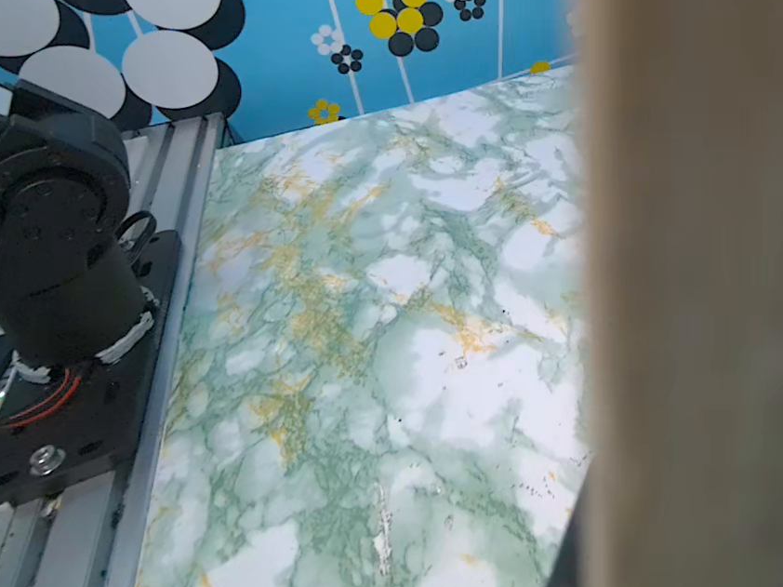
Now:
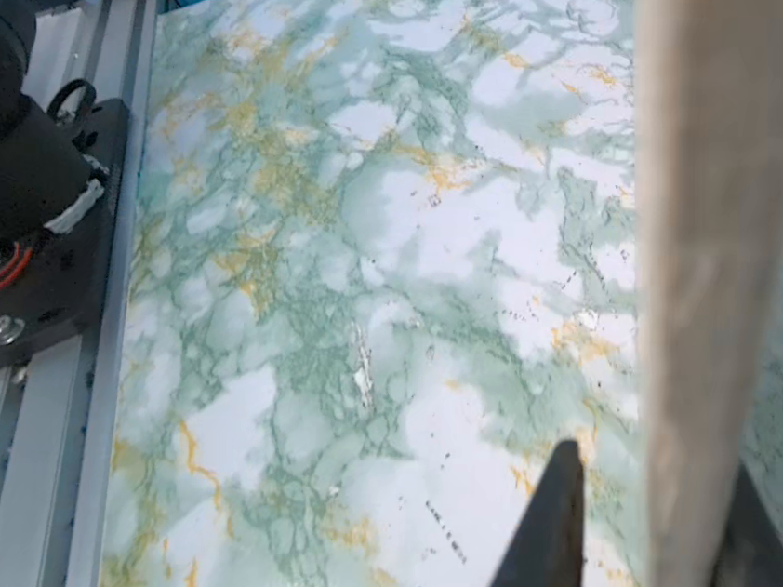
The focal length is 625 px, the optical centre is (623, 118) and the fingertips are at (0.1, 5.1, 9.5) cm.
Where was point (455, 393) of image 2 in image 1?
[470, 568]
